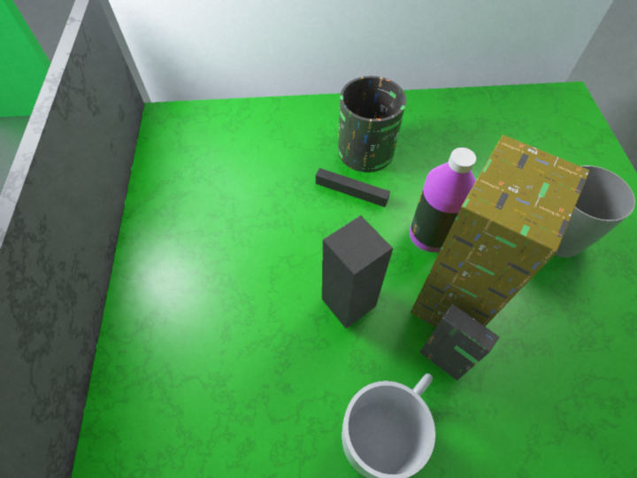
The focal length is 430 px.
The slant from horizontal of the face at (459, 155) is 0 degrees.
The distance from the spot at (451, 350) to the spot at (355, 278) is 6in.
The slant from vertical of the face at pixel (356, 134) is 1 degree.
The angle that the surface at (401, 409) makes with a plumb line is 4 degrees.
